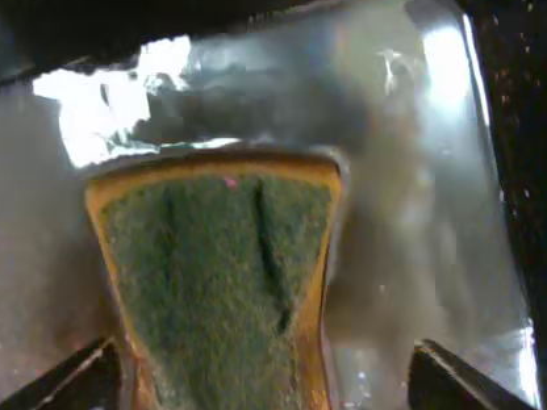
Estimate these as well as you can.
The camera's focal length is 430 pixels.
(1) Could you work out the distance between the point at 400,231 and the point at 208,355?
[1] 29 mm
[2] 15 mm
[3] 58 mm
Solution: [3]
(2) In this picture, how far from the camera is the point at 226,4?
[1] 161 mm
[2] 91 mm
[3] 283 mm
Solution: [2]
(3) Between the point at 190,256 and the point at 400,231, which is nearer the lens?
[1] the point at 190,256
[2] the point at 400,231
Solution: [1]
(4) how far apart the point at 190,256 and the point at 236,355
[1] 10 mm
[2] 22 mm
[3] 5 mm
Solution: [2]
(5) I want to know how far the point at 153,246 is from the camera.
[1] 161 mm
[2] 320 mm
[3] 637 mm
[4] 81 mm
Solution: [4]
